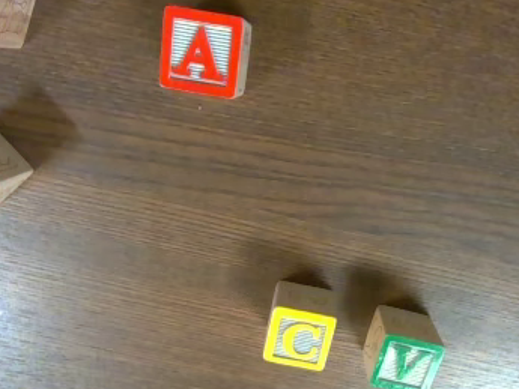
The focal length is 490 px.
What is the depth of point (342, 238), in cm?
24.3
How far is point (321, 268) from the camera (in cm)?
24.9
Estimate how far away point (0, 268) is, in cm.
25.0
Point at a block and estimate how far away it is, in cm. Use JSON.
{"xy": [205, 51], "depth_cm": 18.6}
